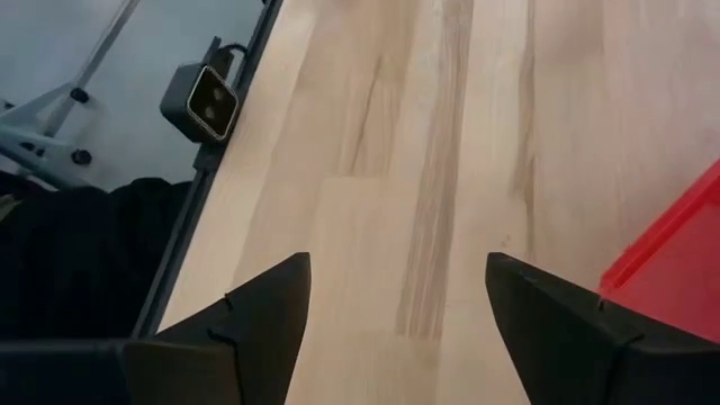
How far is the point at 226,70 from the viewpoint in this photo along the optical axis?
305 millimetres

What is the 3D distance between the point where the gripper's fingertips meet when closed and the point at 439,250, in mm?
123

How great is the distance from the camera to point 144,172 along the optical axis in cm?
144.1

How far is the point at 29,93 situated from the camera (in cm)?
184.5

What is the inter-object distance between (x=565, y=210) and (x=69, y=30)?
2.710m

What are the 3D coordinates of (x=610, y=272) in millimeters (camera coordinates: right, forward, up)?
(104, 151, -28)

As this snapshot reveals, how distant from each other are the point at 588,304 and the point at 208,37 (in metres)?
1.994

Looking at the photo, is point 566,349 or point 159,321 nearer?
point 566,349

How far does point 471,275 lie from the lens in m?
0.215

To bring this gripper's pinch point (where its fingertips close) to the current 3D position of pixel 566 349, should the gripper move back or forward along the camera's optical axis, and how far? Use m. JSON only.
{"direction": "back", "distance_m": 0.039}

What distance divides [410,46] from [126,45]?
2.095 meters

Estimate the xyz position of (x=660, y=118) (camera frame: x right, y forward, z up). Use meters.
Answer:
(0.190, 0.229, 0.055)

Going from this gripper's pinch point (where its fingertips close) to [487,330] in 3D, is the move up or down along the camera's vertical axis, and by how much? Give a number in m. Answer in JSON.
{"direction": "down", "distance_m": 0.051}

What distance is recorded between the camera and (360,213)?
0.812 ft

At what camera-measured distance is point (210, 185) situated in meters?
0.287

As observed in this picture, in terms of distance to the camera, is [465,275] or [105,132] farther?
[105,132]

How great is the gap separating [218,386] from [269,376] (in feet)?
0.071

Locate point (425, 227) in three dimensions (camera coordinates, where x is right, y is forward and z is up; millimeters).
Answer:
(41, 233, -14)

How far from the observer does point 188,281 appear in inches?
10.05

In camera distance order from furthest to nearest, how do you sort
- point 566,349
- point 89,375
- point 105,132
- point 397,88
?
point 105,132, point 397,88, point 566,349, point 89,375

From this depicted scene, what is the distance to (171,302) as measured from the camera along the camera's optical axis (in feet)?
0.826

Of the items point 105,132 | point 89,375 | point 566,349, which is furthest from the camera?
point 105,132

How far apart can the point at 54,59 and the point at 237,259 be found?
8.000ft

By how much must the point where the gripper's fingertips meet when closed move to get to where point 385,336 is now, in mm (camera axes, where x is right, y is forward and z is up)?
(3, 102, -58)

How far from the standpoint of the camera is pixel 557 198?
0.731ft

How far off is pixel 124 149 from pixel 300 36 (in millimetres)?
1522

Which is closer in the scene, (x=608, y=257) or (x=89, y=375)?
(x=89, y=375)
